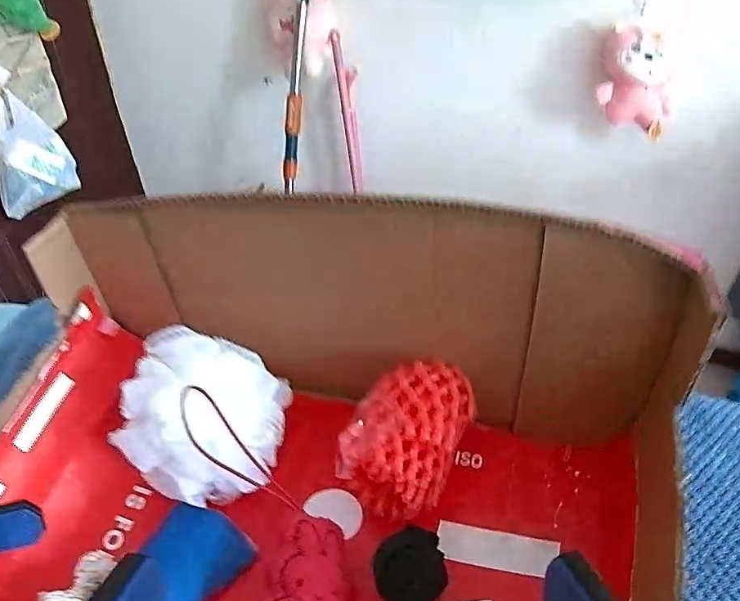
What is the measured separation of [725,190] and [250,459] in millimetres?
1260

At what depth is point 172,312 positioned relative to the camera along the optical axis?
303 mm

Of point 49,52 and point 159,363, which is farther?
point 49,52

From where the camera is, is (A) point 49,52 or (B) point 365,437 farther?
(A) point 49,52

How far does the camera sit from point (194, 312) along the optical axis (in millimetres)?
296

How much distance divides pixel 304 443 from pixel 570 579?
211 mm

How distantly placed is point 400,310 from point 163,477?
14.7cm

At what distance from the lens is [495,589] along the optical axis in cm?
20.4

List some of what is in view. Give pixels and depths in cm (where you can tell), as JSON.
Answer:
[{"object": "box", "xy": [350, 277], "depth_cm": 24.4}, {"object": "thin cord", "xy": [238, 452]}]

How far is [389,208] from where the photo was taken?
21.5cm

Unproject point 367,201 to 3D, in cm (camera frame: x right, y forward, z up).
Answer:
(-0.1, 21.5, 4.3)

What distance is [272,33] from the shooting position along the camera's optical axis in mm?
1054

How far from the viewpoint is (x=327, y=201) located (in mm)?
222

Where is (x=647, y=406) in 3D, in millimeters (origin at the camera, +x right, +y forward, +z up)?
(142, 223, -47)

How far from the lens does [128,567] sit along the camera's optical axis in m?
0.09

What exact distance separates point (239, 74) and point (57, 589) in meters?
1.28

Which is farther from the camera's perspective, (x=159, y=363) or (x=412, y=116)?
(x=412, y=116)

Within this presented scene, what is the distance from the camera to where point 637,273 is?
7.46 inches
